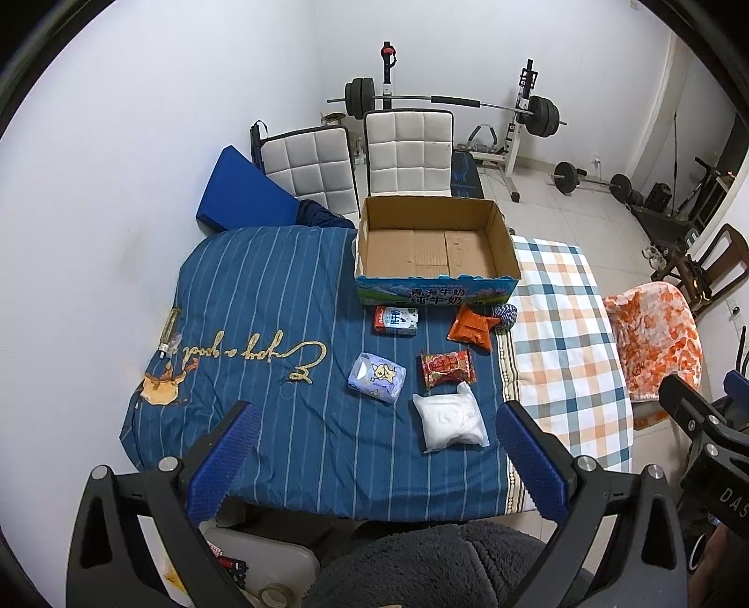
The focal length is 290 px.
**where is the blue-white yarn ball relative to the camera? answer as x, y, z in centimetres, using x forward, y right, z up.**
(55.4, 27.0, 0.4)

